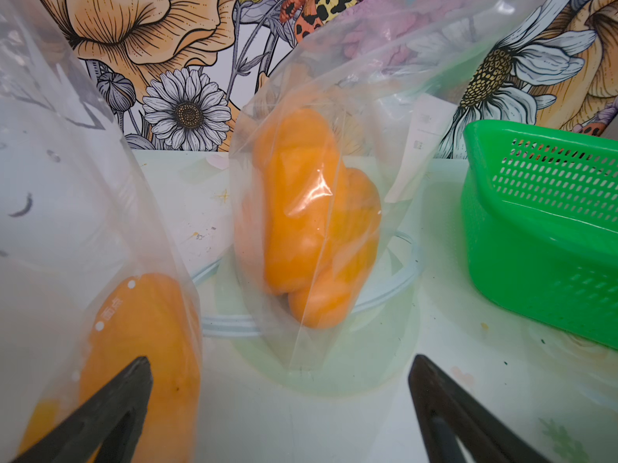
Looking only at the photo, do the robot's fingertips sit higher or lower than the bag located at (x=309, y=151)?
In the photo, the robot's fingertips appear lower than the bag located at (x=309, y=151).
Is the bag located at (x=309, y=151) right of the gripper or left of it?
My answer: right.
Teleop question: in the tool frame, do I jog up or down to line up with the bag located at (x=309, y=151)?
Shift up.
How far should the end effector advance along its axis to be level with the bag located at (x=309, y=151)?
Roughly 10.2 centimeters.
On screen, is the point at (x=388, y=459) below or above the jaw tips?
In the picture, the point at (x=388, y=459) is below the jaw tips.
